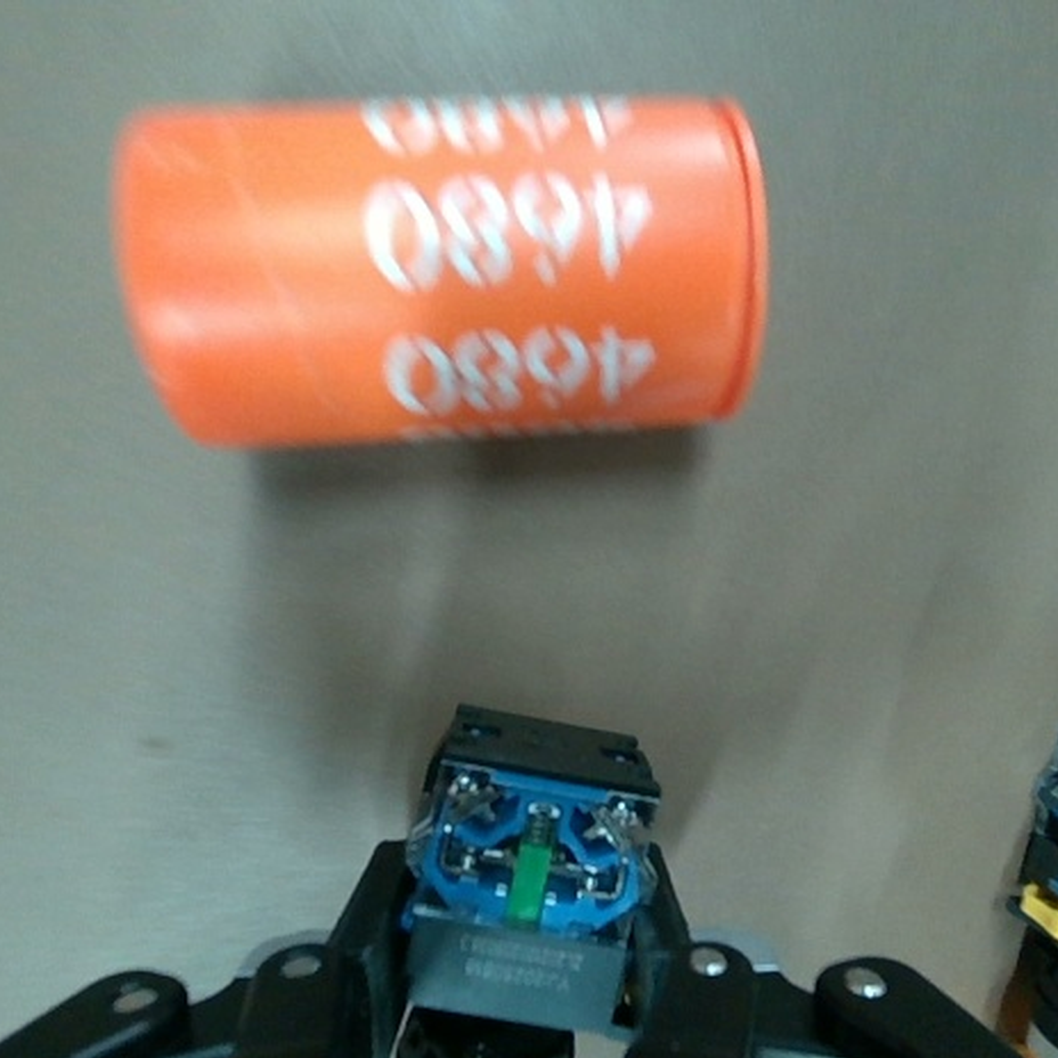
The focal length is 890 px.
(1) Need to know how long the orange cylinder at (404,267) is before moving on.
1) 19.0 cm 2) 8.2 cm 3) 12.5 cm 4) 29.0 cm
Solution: 2
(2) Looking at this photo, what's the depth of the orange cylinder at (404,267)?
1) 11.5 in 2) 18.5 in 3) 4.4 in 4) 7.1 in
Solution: 3
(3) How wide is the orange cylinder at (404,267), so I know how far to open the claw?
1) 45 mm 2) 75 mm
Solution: 1
